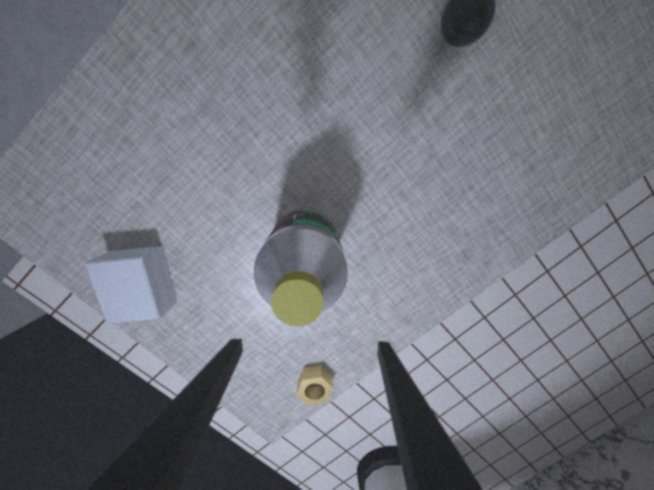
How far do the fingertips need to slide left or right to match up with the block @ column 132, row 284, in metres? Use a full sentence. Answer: The side offset from the fingertips to the block @ column 132, row 284 works out to 0.178 metres to the left.
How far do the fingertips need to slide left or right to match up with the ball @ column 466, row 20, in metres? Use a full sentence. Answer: The side offset from the fingertips to the ball @ column 466, row 20 works out to 0.111 metres to the right.
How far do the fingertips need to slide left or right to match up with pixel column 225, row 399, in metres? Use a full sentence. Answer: The side offset from the fingertips to pixel column 225, row 399 works out to 0.125 metres to the left.
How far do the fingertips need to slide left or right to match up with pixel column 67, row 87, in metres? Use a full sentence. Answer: The side offset from the fingertips to pixel column 67, row 87 works out to 0.225 metres to the left.
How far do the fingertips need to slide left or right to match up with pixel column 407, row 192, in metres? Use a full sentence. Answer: The side offset from the fingertips to pixel column 407, row 192 works out to 0.086 metres to the right.
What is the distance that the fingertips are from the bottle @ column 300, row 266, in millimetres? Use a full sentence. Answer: Measured from the fingertips, the bottle @ column 300, row 266 is 56 millimetres away.
